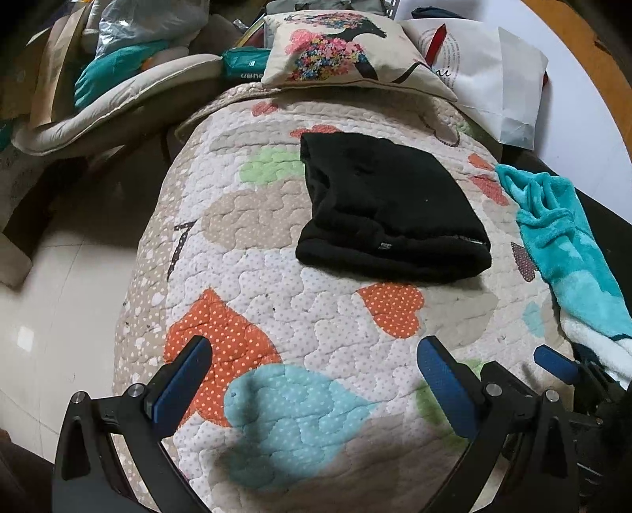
The heart-patterned quilt at (284, 300) — depth in cm? A rough figure will do. Reply in plain English.
Estimated at 17 cm.
Compute the depth of pixel (305, 105) in camera coordinates. (Unit: cm) A rough figure will do. Reply in plain English.
Around 36 cm.
Is the black pants at (389, 209) in excess of 10 cm from the lens? (Y/N)
Y
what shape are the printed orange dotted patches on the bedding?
They are heart-shaped.
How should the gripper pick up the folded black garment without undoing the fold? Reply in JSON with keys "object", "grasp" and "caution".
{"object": "folded black garment", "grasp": "pinch all the stacked layers together at one edge and lift slowly", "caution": "don't catch only the top layer or grab the bedding underneath"}
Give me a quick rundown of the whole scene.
A bed with a patterned quilted cover fills most of the view, with folded black clothing on it and a decorated pillow at the far end. Bags sit around the far side, a fuzzy turquoise fabric item lies on the right, and shiny light floor tiles show on the left. Dark gripper arms with blue pads reach in from the bottom.
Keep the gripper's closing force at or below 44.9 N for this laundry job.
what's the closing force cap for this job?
The closing force cap is 44.9 N.
